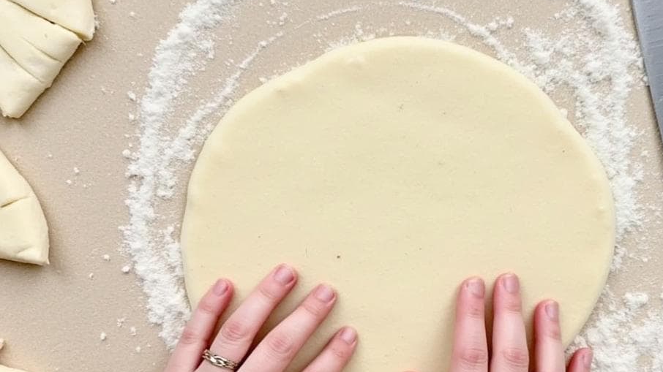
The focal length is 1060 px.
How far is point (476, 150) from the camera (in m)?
0.654
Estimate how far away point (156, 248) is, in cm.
68.4
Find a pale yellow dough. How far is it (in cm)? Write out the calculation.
Pixel: (398, 207)
Edges: (185, 220), (611, 196)
Size in pixels = sqrt((611 - 185)**2 + (220 - 196)**2) = 427 px
True size ~ 26.5 cm
Distance = focal length * true size / size in pixels = 1060 * 26.5 / 427 = 65.8 cm
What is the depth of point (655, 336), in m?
0.677
